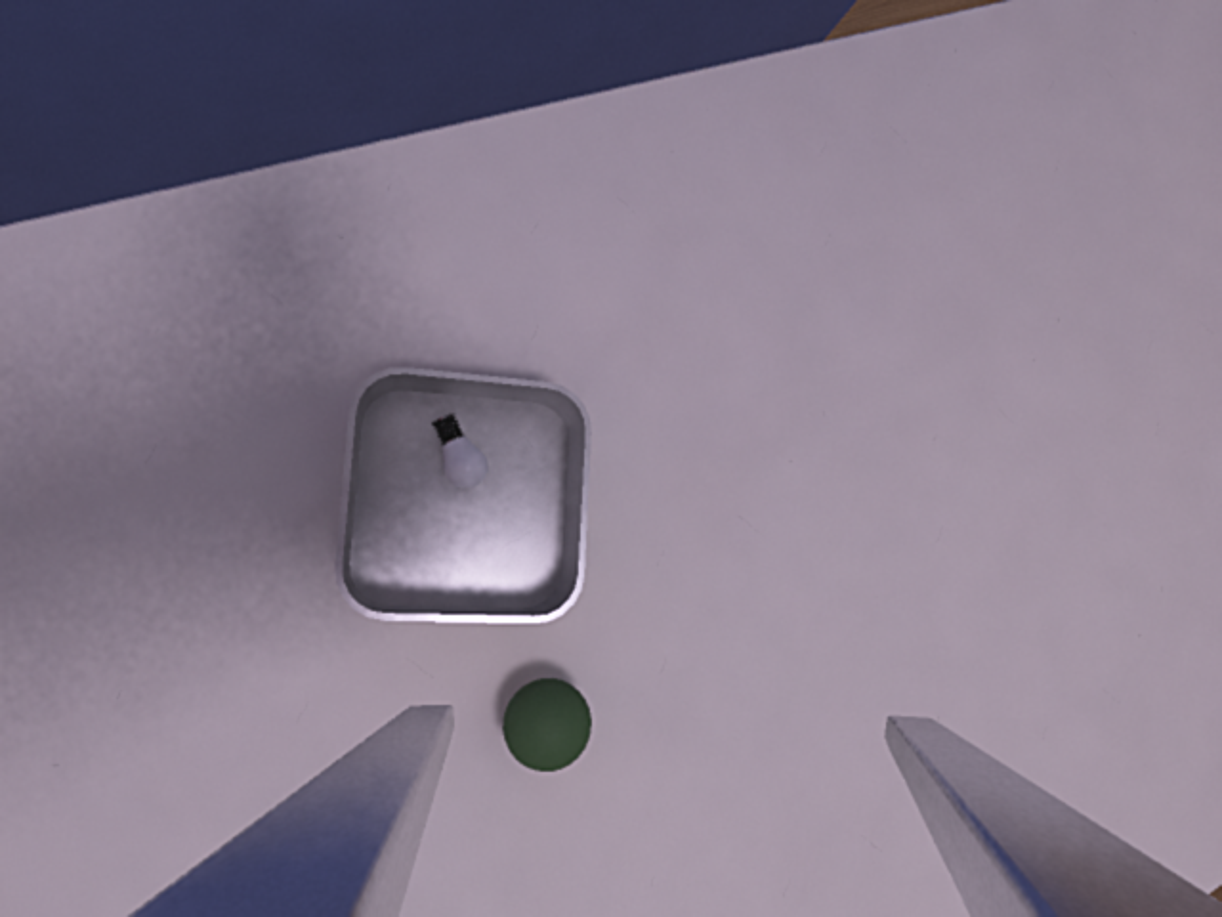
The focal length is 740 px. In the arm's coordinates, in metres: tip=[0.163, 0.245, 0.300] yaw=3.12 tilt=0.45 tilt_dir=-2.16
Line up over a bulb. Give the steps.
Bulb: at (461, 453)
Spot straight below the gripper: (489, 592)
Error right in the image ~ -0.017 m
Error up in the image ~ 0.063 m
Image right, in the arm's axes = (cos(yaw), sin(yaw)) = (cos(3.12), sin(3.12)) = (-1.000, 0.022)
Image up, in the arm's axes = (-sin(yaw), cos(yaw)) = (-0.022, -1.000)
Move = error right * image right + error up * image up = -0.017 * (-1.000, 0.022) + 0.063 * (-0.022, -1.000) = (0.016, -0.063) m
Target = tip + move = (0.163, 0.245) + (0.016, -0.063) = (0.179, 0.182) m
Length of the move = sqrt(0.016**2 + (-0.063)**2) = 0.065 m
Lined up to begin with (within 0.02 m)? 0.065 >= 0.02, so no
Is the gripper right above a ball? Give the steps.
Ball: at (547, 725)
Spot straight below the gripper: (489, 592)
Error right in the image ~ 0.022 m
Error up in the image ~ -0.053 m
Image right, in the arm's axes = (cos(yaw), sin(yaw)) = (cos(3.12), sin(3.12)) = (-1.000, 0.022)
Image up, in the arm's axes = (-sin(yaw), cos(yaw)) = (-0.022, -1.000)
Move = error right * image right + error up * image up = 0.022 * (-1.000, 0.022) + (-0.053) * (-0.022, -1.000) = (-0.021, 0.053) m
Target = tip + move = (0.163, 0.245) + (-0.021, 0.053) = (0.142, 0.298) m
Length of the move = sqrt((-0.021)**2 + 0.053**2) = 0.057 m
Lined up (within 0.02 m)? 0.057 >= 0.02, so no
